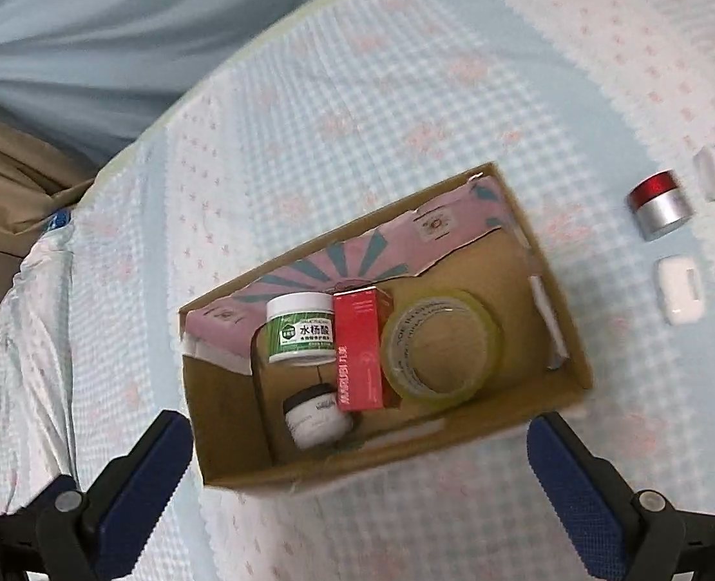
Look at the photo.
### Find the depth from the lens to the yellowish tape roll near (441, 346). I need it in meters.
Around 0.311 meters.

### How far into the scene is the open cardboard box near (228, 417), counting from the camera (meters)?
Around 0.356 meters.

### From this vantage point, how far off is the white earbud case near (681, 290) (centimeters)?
Around 23.7 centimeters.

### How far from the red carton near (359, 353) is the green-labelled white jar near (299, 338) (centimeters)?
Around 5.2 centimeters.

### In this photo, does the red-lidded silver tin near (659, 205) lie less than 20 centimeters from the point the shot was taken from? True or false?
False.

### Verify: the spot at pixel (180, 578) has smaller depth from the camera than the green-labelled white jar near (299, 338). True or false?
False.

